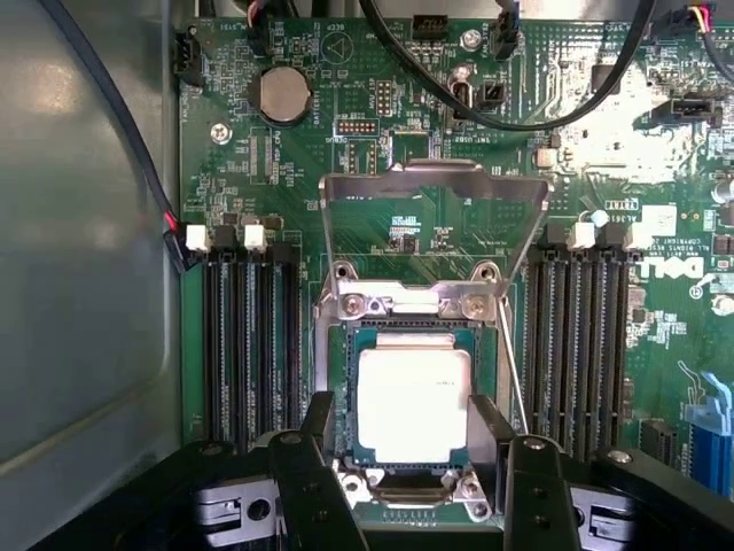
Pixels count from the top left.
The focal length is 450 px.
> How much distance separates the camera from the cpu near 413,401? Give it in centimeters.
The estimated depth of the cpu near 413,401 from the camera is 17.0 cm.
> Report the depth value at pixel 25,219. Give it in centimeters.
Pixel 25,219 is at a depth of 10.0 cm.
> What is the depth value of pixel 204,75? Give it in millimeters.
In camera coordinates, pixel 204,75 has a depth of 174 mm.
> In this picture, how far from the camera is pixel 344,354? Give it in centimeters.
From the lens, pixel 344,354 is about 17.8 cm away.
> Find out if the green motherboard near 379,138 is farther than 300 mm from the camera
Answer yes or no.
No.
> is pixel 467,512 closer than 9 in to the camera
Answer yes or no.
Yes.
